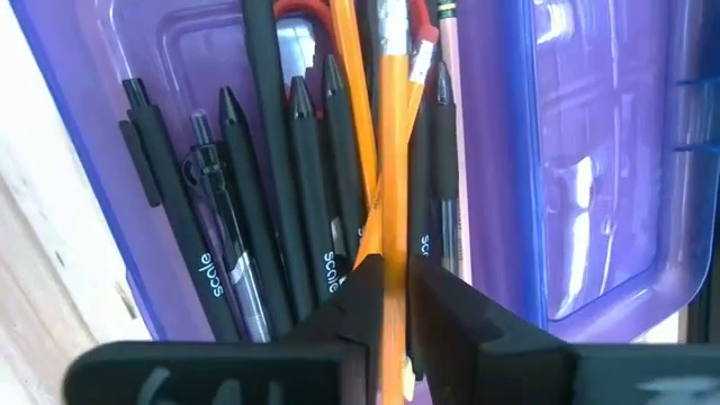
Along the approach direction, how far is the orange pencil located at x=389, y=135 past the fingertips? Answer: 0.6 centimeters.
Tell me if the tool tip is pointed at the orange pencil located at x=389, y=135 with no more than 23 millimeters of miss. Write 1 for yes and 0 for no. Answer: 0
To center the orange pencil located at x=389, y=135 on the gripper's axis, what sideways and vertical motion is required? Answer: Left by 0.3 centimeters, up by 3.8 centimeters.
